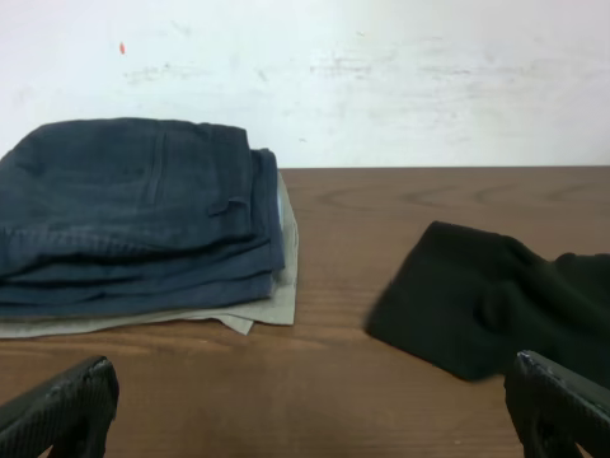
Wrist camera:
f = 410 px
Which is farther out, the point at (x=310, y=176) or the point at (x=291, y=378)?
point at (x=310, y=176)
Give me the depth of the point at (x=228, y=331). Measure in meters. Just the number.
0.333
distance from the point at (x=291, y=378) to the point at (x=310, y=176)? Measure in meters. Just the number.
0.344
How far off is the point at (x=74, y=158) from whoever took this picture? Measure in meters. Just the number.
0.417
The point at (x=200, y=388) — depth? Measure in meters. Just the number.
0.287
